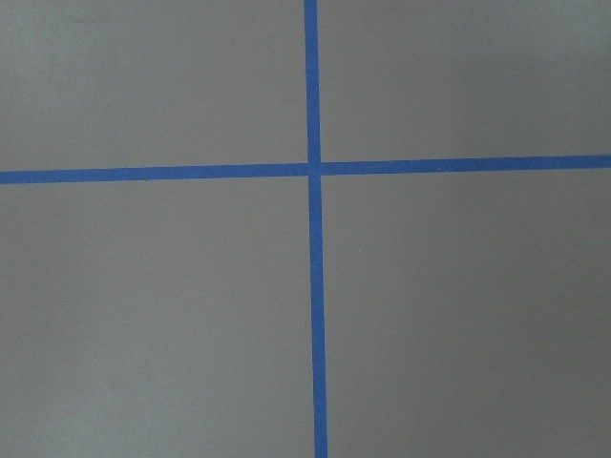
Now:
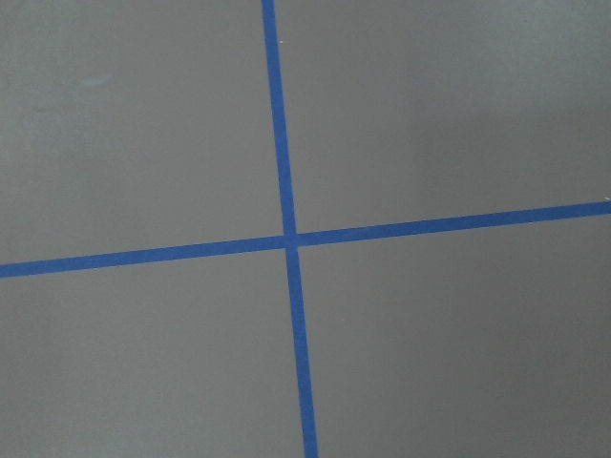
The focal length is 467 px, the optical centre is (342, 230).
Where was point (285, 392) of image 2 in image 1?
[299, 314]
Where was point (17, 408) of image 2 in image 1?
[47, 307]
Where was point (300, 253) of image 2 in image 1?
[322, 182]
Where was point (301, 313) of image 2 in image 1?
[319, 240]
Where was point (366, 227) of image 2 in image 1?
[390, 161]
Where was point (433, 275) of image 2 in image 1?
[453, 214]
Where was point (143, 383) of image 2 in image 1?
[165, 293]
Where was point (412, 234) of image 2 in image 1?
[436, 171]
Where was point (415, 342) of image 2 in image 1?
[429, 277]
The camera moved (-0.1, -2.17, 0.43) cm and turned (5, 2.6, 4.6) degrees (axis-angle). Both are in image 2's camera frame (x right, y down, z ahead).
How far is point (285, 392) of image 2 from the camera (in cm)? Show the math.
Same point in image 1: (299, 314)
Lens distortion: small
Without the rotation = (299, 314) rotated by (-5, -2.6, -4.6) degrees = (285, 362)
Shift in y = 362 - 392 = -30 px
Pixels from centre = 362 - 230 = 132 px
Depth = (focal length * move down - pixels from centre * move ahead) / shift = (467 * (-2.17) - 132 * 0.43) / (-30) = (-1013.39 - 56.76) / (-30) = -1070.15 / (-30) = 35.7 cm
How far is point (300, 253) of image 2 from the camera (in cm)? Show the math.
Same point in image 1: (322, 182)
Lens distortion: small
Without the rotation = (322, 182) rotated by (-5, -2.6, -4.6) degrees = (299, 225)
Shift in y = 225 - 253 = -28 px
Pixels from centre = 225 - 230 = -5 px
Depth = (focal length * move down - pixels from centre * move ahead) / shift = (467 * (-2.17) - (-5) * 0.43) / (-28) = (-1013.39 - (-2.15)) / (-28) = -1011.24 / (-28) = 36.1 cm
